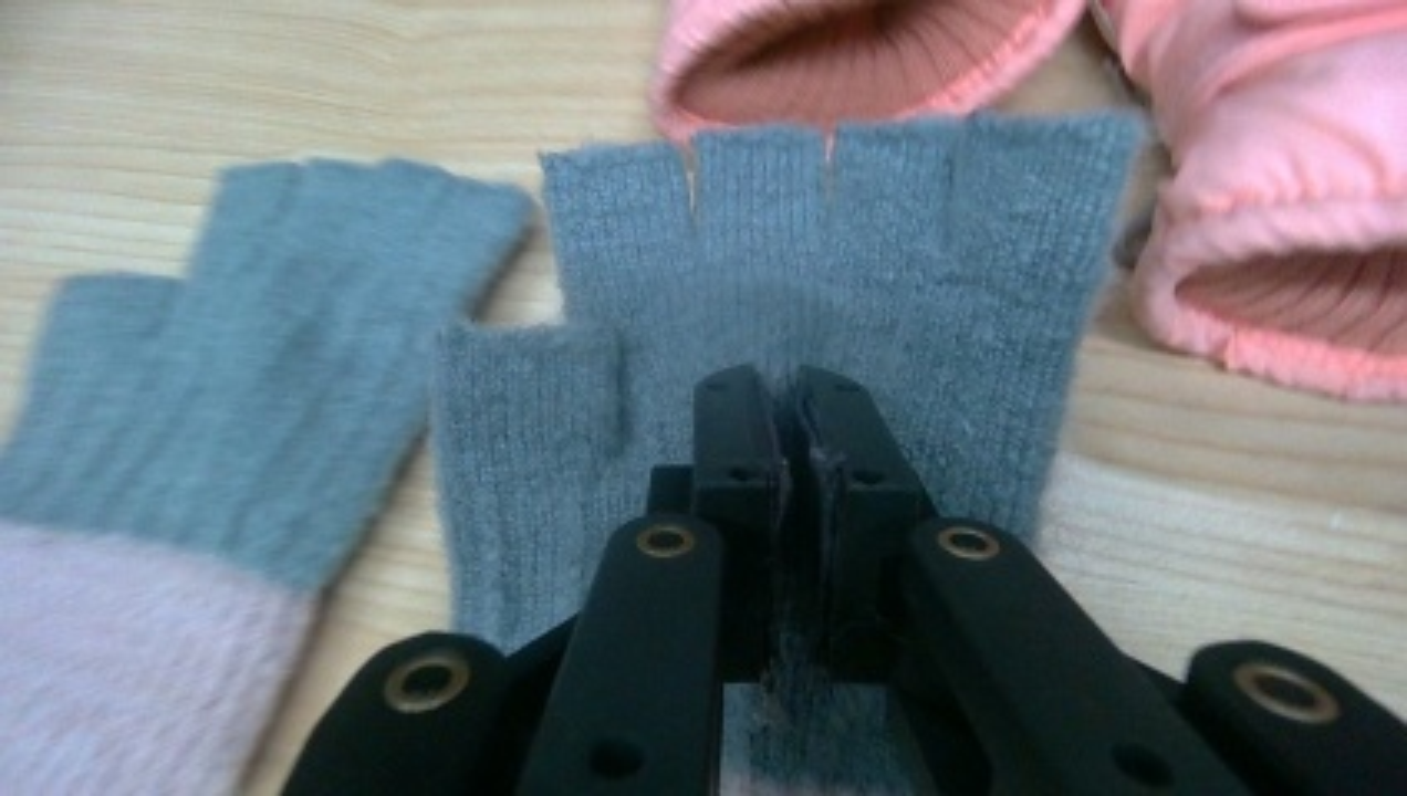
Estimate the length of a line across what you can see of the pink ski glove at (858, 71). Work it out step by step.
Actual size ≈ 8.1 cm
Endpoints: (658, 71), (1027, 71)
Apparent size = 1027 - 658 = 369 px
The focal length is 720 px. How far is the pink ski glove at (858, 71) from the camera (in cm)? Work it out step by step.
Depth = focal length · actual size / apparent size = 720 · 8.1 / 369 = 15.8 cm
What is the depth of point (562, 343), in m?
0.108
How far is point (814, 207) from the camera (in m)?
0.119
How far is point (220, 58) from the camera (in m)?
0.230
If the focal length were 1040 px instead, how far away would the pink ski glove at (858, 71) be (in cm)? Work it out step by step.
Depth = focal length · actual size / apparent size = 1040 · 8.1 / 369 = 22.8 cm
